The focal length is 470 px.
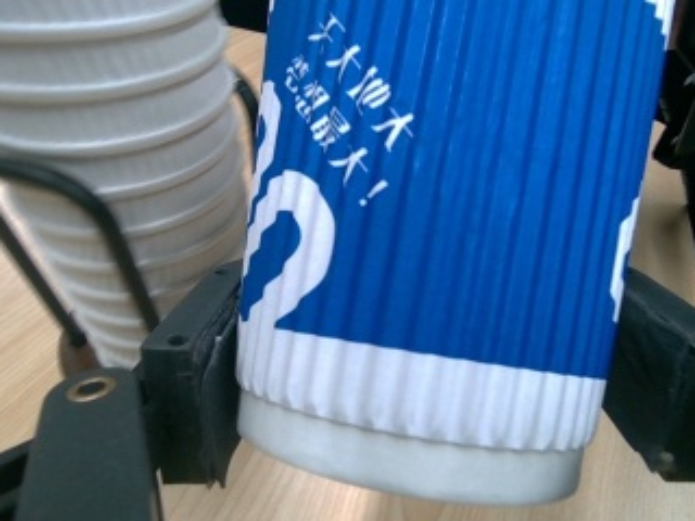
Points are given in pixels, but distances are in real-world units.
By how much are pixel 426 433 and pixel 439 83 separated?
0.041m

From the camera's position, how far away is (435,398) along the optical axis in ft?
0.184

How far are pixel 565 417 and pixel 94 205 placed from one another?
0.408 feet

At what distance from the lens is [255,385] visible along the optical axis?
0.215ft

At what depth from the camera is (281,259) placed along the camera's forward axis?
6.2 cm

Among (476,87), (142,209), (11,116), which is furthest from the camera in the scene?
(142,209)

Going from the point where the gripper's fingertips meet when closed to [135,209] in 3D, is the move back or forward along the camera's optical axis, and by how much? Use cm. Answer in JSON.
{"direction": "forward", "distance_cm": 2.9}

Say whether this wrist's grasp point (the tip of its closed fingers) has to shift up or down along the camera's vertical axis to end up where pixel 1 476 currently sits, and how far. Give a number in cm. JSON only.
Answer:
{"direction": "down", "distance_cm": 2.1}

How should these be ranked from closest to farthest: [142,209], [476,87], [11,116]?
[476,87]
[11,116]
[142,209]

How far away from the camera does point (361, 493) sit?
190 millimetres

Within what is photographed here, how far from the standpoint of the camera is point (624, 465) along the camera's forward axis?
19.7cm

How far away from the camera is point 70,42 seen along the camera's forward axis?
0.359ft

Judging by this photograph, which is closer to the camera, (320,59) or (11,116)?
(320,59)

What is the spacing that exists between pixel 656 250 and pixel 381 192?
320 mm

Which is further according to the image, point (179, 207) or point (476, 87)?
point (179, 207)

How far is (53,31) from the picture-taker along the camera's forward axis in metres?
0.106

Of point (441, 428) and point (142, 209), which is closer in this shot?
point (441, 428)

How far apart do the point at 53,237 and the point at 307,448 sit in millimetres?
129

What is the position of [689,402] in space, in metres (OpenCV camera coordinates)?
(0.046, 0.019, 0.060)

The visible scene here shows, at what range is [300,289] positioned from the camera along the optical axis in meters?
0.061

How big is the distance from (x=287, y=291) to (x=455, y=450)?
0.029m

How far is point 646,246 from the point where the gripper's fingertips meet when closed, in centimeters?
26.9

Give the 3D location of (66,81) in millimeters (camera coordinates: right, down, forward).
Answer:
(-67, -43, 114)

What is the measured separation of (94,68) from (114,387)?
86 mm

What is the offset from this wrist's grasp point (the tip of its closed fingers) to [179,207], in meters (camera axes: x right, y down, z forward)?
(-0.068, -0.023, 0.037)

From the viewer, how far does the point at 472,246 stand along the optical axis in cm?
5.5

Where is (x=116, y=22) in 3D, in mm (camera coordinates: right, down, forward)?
(-53, -55, 110)
